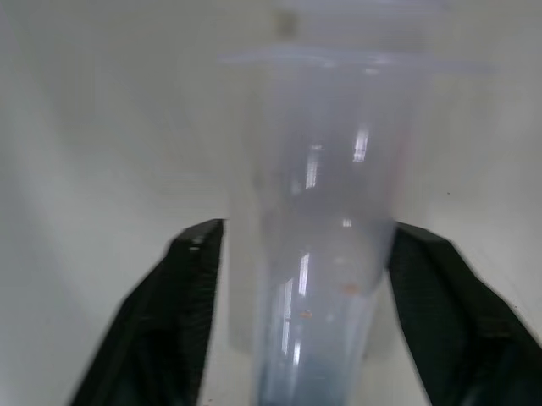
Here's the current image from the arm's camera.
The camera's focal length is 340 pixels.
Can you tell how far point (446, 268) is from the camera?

2.8 inches.

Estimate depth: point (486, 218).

3.9 inches.

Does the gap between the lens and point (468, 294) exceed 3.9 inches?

No.

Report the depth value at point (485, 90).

3.5 inches.

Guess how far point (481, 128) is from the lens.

3.6 inches.

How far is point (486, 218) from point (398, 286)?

1.5 inches.

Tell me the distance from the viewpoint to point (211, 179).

4.0 inches.

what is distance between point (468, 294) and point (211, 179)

2.9 inches.

